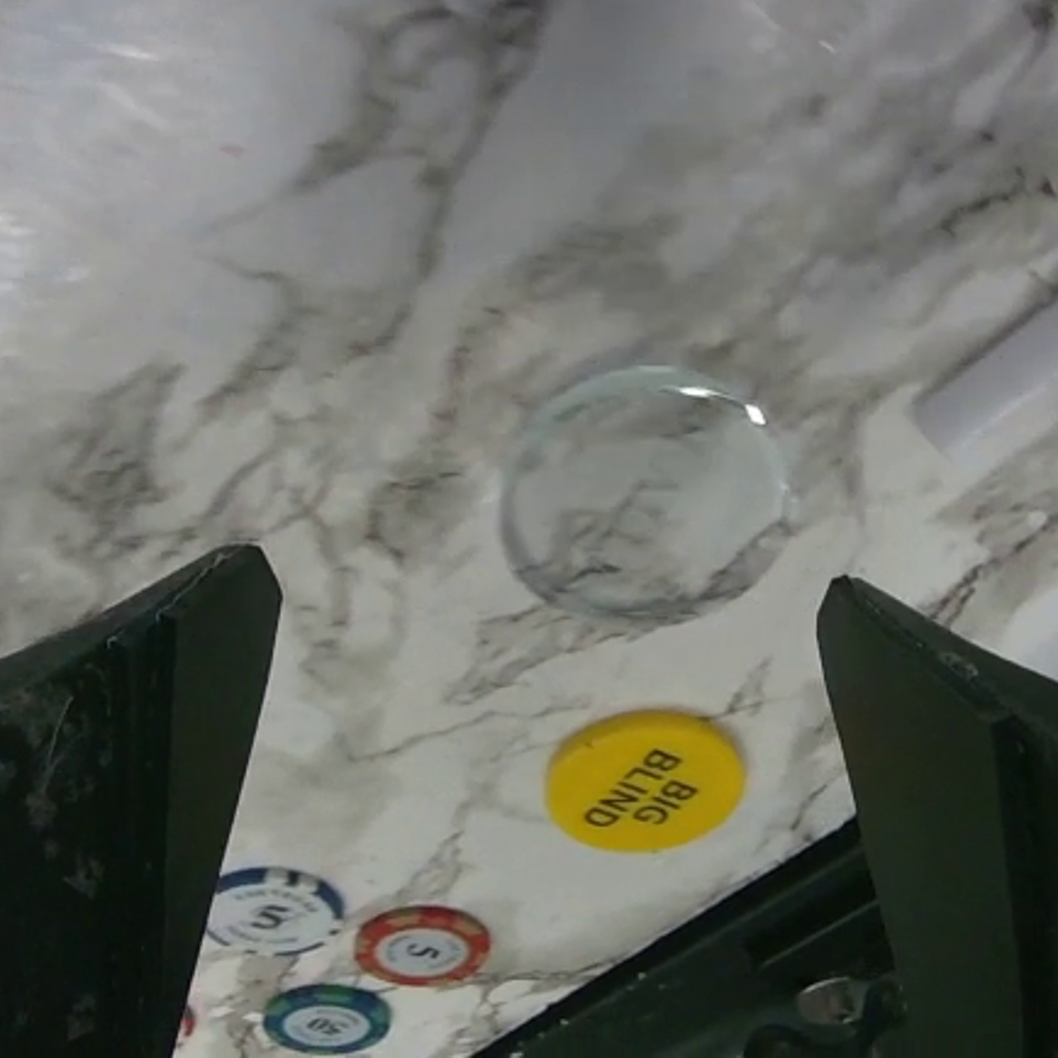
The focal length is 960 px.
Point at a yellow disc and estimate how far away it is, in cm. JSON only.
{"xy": [644, 778], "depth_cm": 23.7}
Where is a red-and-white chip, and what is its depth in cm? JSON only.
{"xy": [410, 947], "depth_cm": 27.9}
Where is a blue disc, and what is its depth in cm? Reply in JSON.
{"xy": [313, 1020], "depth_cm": 30.0}
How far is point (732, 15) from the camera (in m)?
0.142
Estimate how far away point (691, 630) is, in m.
0.215
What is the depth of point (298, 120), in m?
0.146
